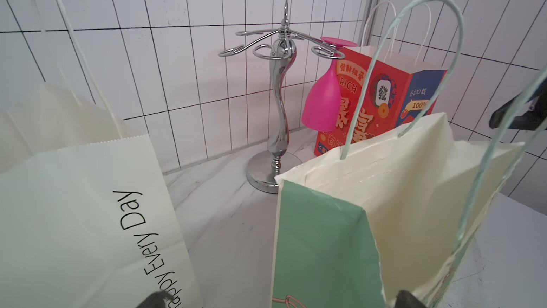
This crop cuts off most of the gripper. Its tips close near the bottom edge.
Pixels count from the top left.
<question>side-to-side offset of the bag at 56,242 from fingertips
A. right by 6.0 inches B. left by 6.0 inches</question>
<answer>B.</answer>
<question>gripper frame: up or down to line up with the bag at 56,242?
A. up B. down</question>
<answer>B.</answer>
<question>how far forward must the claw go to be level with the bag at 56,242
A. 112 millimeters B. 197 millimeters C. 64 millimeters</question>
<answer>C.</answer>
